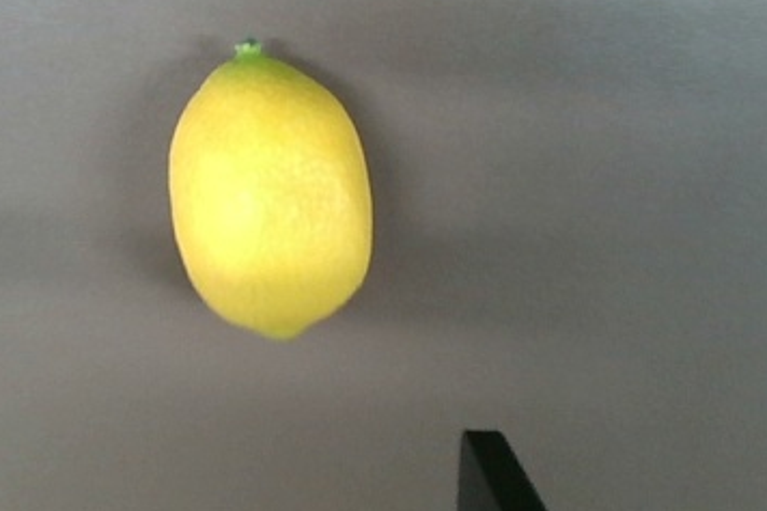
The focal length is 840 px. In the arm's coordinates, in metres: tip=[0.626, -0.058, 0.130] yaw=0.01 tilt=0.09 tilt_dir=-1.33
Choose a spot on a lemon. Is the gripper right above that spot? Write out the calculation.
Lemon: pixel (268, 195)
Spot straight below the gripper: (227, 304)
Error right in the image ≈ 0.013 m
Error up in the image ≈ 0.036 m
Image right, in the arm's axes = (cos(yaw), sin(yaw)) = (cos(0.01), sin(0.01)) = (1.000, 0.010)
Image up, in the arm's axes = (-sin(yaw), cos(yaw)) = (-0.010, 1.000)
Move = error right × image right + error up × image up = 0.013 × (1.000, 0.010) + 0.036 × (-0.010, 1.000) = (0.013, 0.036) m
Goal = tip + move = (0.626, -0.058) + (0.013, 0.036) = (0.639, -0.022) m
Length of the move = √(0.013² + 0.036²) = 0.038 m
Lined up (within 0.02 m)? 0.038 ≥ 0.02, so no
